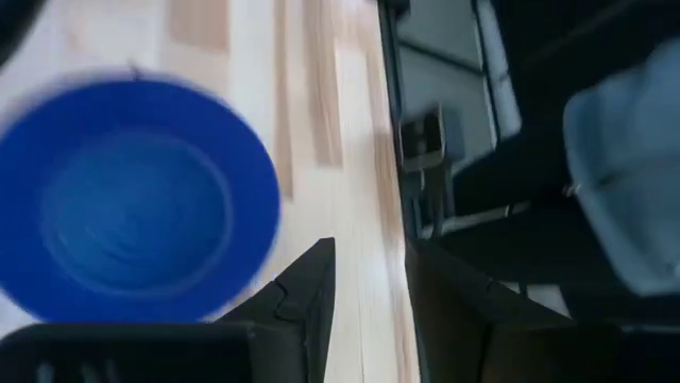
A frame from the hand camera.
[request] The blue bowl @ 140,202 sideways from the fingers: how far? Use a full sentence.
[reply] With respect to the gripper tips, the lateral displacement of the blue bowl @ 140,202 is 12.3 centimetres left.
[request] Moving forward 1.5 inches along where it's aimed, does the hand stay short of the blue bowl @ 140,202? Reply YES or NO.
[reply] YES.
